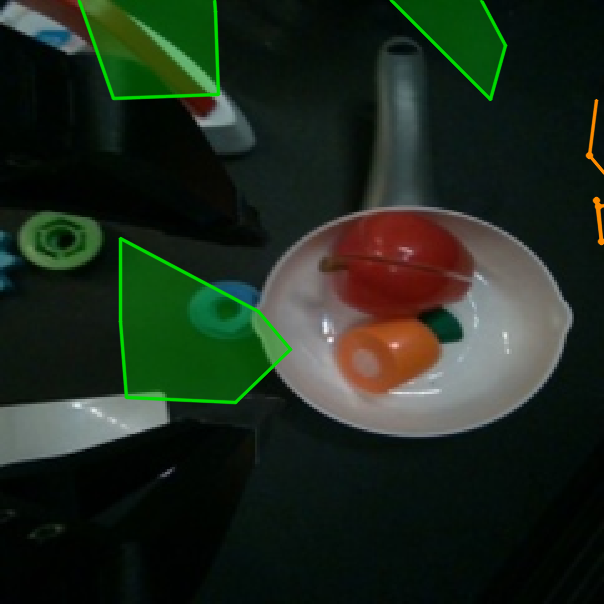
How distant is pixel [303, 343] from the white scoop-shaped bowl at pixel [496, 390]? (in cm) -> Approximately 7.5 cm
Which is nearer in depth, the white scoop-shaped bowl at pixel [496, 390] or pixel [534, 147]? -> The white scoop-shaped bowl at pixel [496, 390]
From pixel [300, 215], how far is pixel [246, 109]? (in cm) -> Approximately 6.7 cm
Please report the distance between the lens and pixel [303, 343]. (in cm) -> Approximately 19.4 cm
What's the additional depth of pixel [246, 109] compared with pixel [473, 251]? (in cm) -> Approximately 2.9 cm
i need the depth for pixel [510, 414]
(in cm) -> Approximately 20.2 cm
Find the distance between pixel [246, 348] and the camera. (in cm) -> Approximately 20.0 cm
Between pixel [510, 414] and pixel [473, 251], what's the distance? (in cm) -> Approximately 9.1 cm
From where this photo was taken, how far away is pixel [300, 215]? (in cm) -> Approximately 20.7 cm
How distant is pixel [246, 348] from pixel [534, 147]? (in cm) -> Approximately 17.1 cm
